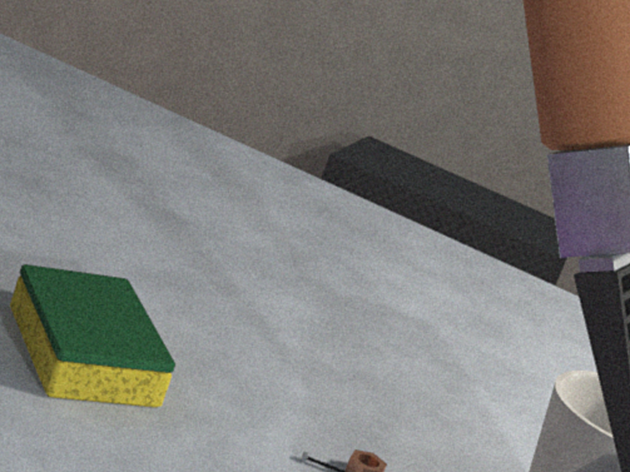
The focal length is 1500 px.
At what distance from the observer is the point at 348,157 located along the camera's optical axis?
2.730m

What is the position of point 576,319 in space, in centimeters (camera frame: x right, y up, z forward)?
(20.4, -6.5, 116.0)

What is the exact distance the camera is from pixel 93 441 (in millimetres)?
754

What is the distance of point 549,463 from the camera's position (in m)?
0.733

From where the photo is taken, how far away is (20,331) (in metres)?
0.831

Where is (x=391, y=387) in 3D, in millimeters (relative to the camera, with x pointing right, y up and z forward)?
(48, -94, 931)

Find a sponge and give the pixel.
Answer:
(90,337)

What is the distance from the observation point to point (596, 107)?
1.940 ft

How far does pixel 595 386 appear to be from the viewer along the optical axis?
0.774 metres

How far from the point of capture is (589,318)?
59.7 cm

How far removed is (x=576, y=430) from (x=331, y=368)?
0.790 feet

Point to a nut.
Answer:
[365, 468]

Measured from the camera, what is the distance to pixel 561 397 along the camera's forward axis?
0.729m
